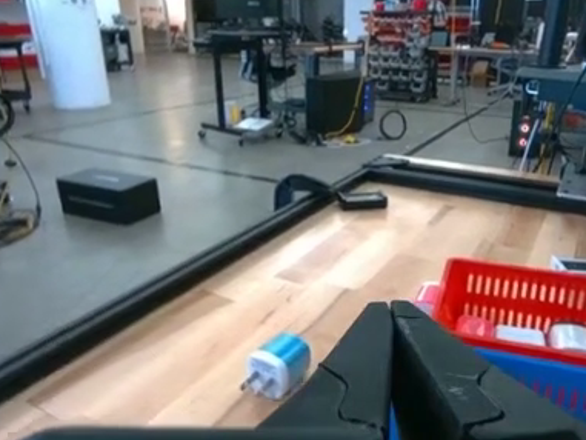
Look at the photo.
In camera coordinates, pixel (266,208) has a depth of 3.01 metres.
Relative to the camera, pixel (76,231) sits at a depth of 2.81 metres.
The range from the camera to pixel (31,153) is 4.21 metres.
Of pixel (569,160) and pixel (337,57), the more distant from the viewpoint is pixel (337,57).
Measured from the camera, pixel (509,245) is 0.55 metres away.
